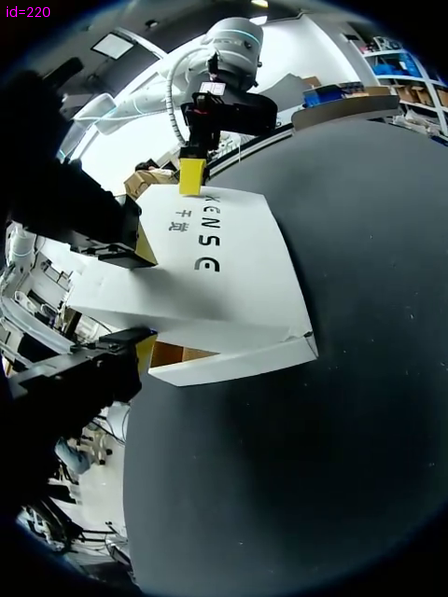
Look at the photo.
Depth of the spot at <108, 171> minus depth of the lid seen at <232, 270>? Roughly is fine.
226 cm

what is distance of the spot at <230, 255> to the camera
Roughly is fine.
14 cm

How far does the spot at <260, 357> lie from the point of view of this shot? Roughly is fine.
12 cm

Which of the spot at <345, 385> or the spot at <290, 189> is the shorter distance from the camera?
the spot at <345, 385>

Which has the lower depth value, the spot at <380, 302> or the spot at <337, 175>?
the spot at <380, 302>

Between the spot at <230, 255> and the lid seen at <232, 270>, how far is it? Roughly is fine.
2 cm

